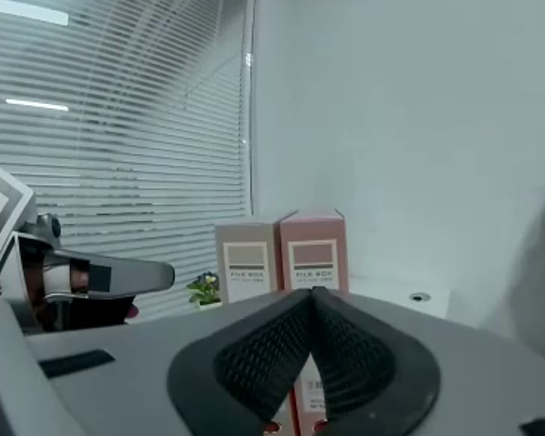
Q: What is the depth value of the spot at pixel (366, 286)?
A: 77.5 cm
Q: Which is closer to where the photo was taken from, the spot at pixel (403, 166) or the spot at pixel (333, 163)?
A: the spot at pixel (403, 166)
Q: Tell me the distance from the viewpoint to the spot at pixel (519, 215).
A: 43.7 cm
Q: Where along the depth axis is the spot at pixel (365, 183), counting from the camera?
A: 79.7 cm
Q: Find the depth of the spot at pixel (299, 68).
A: 95.3 cm
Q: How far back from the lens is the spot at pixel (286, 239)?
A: 19.6 cm
